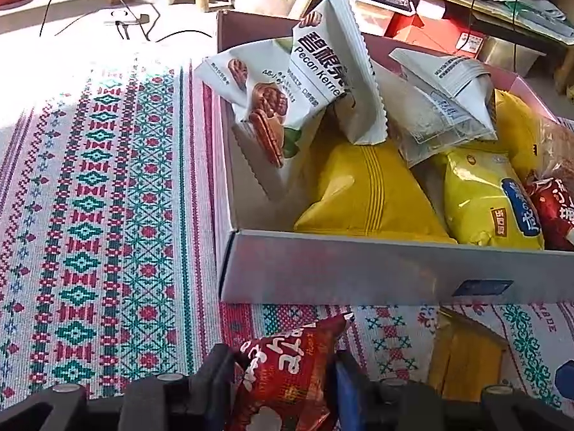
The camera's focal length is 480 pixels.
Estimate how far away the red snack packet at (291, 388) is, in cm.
12.5
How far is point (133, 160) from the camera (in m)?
0.238
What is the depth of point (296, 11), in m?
1.035
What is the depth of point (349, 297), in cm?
20.2
